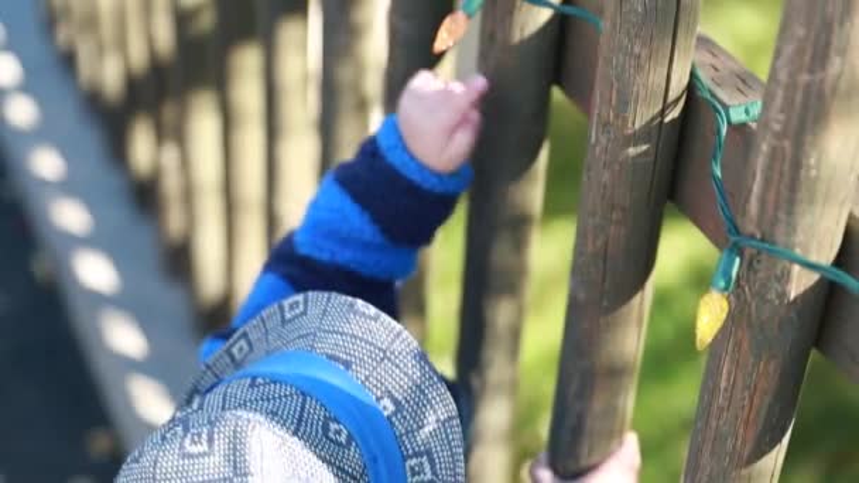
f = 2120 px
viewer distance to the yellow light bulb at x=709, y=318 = 4 feet
